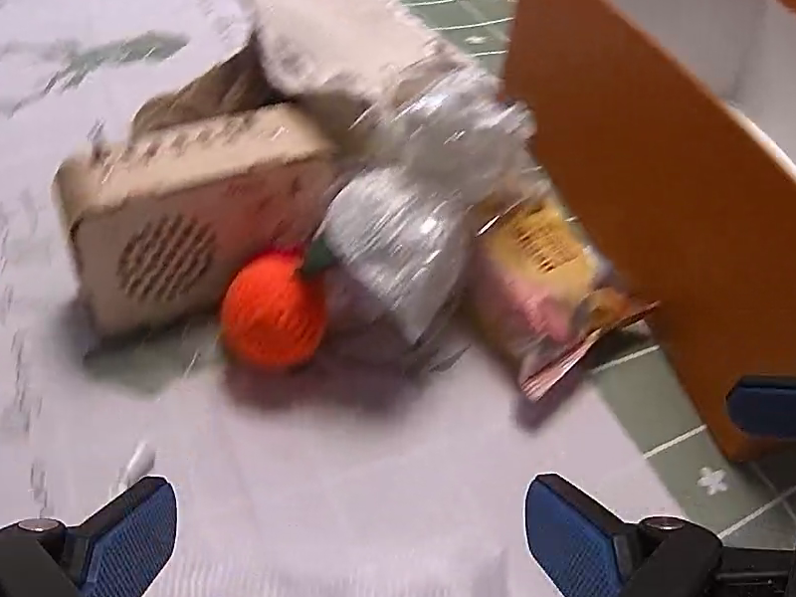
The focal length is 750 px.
In a Ken Burns effect going from the yellow-pink snack packet @ (556, 286) to the beige cloth pouch, does the view drift left or right? -> Left.
Listing the wooden radio and the beige cloth pouch by position from left to right, someone accidentally reversed the order. Which ended up first, the wooden radio or the beige cloth pouch? -> The beige cloth pouch.
Right or left: which direction should I push the orange crocheted ball to widen its gap from the photo's centre line? -> Left.
To slide the wooden radio away from the yellow-pink snack packet @ (556, 286), which way do I push it, left or right, from the camera's view? -> Left.
Working up from the photo's lower edge, would the beige cloth pouch be met sooner than the orange crocheted ball? -> No.
